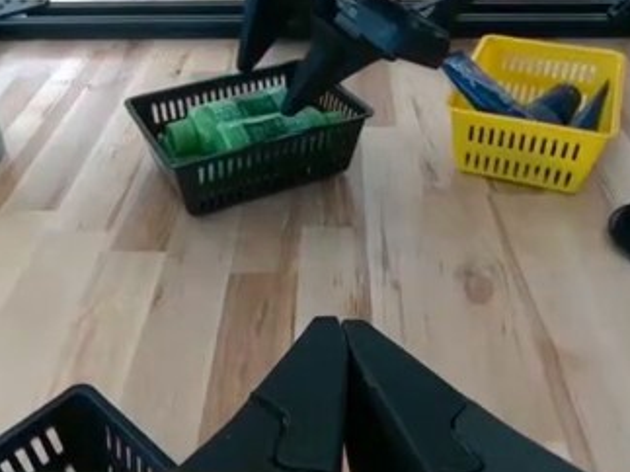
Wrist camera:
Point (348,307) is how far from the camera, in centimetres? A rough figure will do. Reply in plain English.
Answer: Somewhere near 37 centimetres.
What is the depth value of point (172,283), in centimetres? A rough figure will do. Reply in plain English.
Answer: Maybe 39 centimetres.
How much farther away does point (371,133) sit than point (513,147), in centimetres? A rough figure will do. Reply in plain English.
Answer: Approximately 9 centimetres.
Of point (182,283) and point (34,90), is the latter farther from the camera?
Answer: yes
